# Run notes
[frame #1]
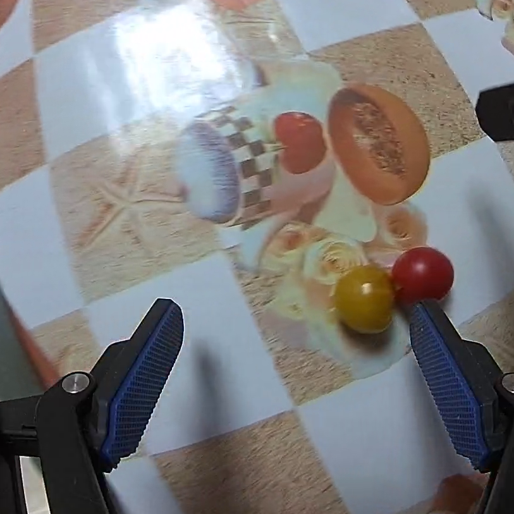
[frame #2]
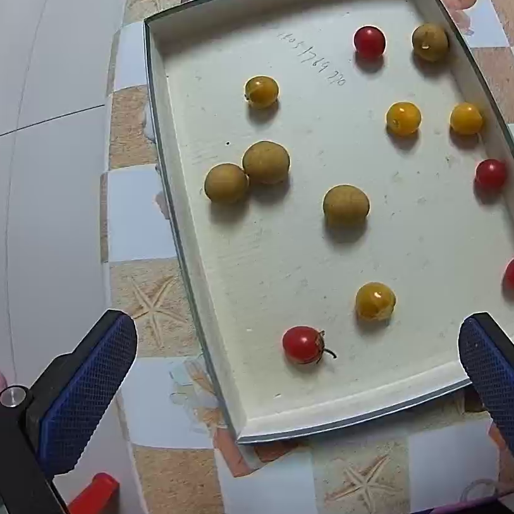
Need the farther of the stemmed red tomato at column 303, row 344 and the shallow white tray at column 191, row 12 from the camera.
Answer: the shallow white tray
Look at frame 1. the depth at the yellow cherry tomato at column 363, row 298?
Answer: about 12.5 cm
